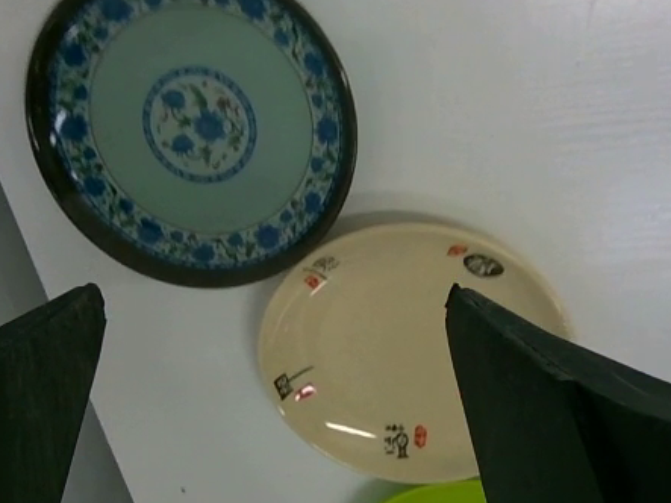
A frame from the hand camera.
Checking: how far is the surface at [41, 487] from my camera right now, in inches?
4.4

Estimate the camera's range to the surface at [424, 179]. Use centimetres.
26.8

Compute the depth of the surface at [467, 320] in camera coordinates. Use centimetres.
13.4

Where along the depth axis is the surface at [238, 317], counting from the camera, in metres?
0.314

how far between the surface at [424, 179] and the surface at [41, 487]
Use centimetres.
19.9

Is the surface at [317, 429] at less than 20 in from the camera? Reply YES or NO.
YES

